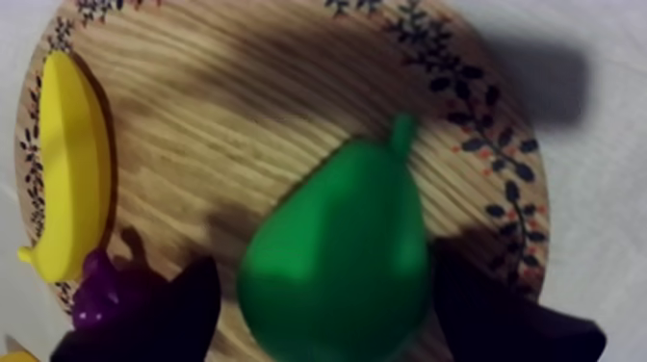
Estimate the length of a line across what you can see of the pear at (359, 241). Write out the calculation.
Physical span ~ 6.3 cm
Endpoints: (244, 255), (427, 234)
Apparent span = sqrt((427 - 244)**2 + (255 - 234)**2) = 184 px
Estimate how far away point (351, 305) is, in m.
0.11
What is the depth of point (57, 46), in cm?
17.0
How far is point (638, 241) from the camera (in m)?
0.13
